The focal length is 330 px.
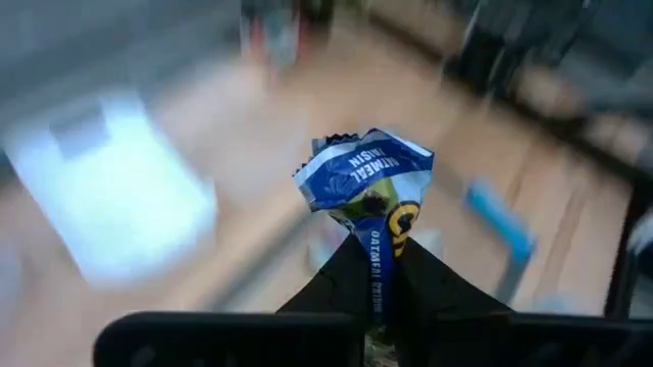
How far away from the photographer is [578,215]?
57.1cm

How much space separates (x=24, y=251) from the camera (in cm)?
38.3

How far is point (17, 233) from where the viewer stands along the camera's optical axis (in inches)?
15.41

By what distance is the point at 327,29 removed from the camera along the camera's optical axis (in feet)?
2.15

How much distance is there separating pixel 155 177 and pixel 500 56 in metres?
0.63

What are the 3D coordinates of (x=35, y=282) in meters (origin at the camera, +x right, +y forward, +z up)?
(-0.332, 0.369, -0.109)

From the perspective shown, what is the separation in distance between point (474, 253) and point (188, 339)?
520 millimetres

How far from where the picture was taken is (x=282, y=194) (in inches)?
19.18

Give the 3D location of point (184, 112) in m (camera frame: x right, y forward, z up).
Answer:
(-0.235, 0.532, 0.120)

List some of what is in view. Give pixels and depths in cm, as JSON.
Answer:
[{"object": "blue bar", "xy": [369, 189], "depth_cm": 8.3}]

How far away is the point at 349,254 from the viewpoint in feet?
0.28

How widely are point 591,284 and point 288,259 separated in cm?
46.4

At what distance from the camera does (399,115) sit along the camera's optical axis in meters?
0.62

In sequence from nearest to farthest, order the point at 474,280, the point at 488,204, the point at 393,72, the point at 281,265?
the point at 281,265 → the point at 474,280 → the point at 488,204 → the point at 393,72

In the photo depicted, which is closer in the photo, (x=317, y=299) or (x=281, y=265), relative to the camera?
(x=317, y=299)

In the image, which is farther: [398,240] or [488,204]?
[488,204]

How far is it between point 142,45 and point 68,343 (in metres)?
0.49

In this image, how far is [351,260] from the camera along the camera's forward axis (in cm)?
7.9
